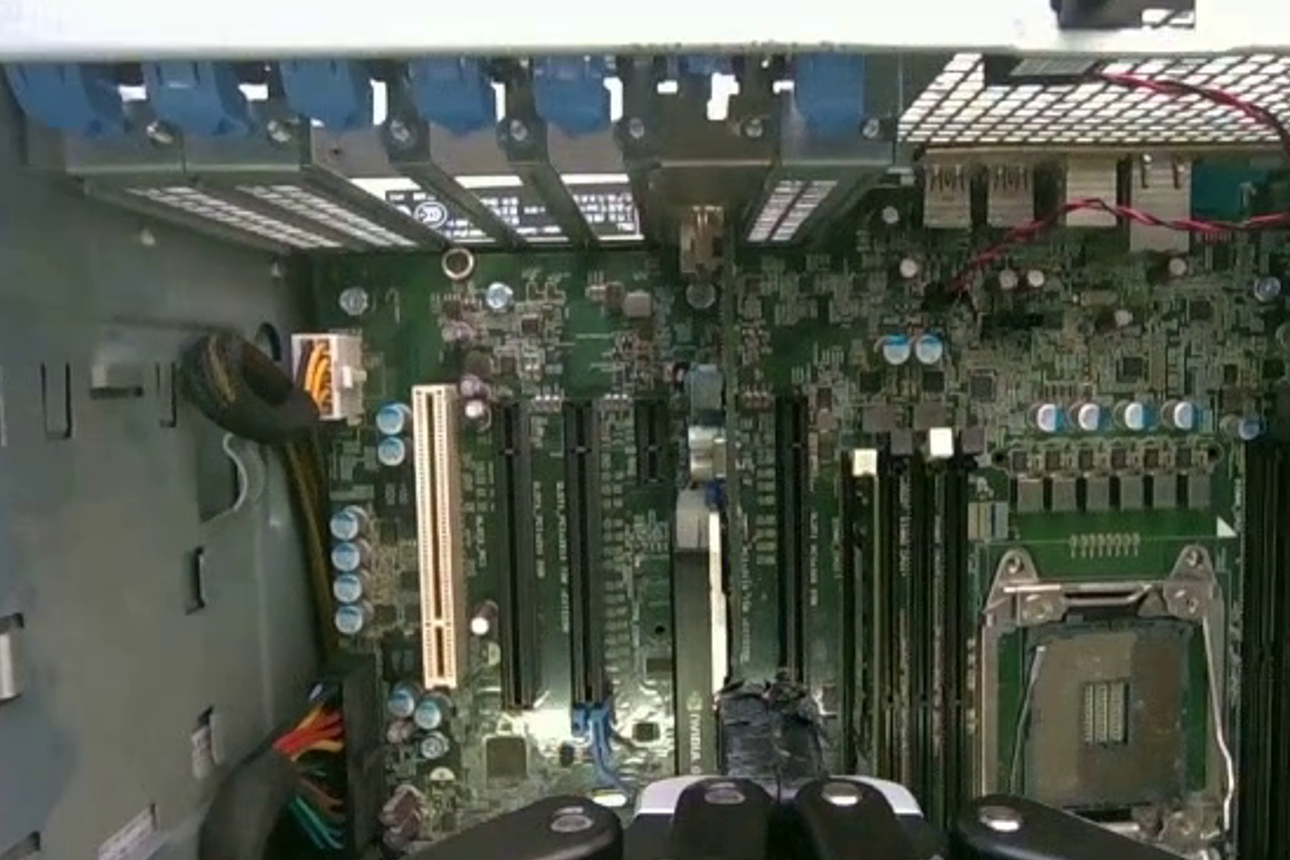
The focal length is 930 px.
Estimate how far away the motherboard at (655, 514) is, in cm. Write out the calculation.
Real span ≈ 27.2 cm
Opposite edges: (335, 512), (1247, 518)
Span in the image = √((1247 − 335)² + (518 − 512)²) = 912 px
Distance from the camera = focal length × real span / span in the image = 930 × 27.2 / 912 = 27.7 cm
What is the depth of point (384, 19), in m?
0.119
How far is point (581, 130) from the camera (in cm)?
15.6
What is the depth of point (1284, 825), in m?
0.286
